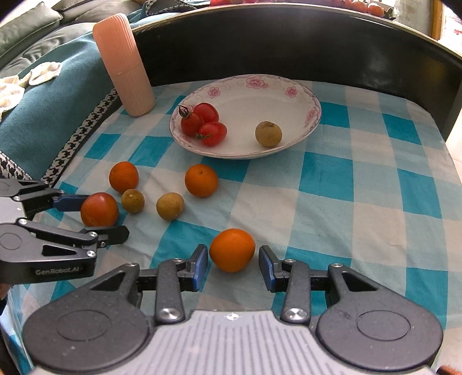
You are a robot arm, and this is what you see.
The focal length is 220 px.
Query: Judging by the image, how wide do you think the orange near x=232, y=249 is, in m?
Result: about 0.027 m
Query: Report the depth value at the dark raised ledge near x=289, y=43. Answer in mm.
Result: about 246 mm
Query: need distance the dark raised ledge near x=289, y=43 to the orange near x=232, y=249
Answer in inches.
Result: about 11.7 in
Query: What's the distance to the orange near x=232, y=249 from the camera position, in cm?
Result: about 13.0 cm
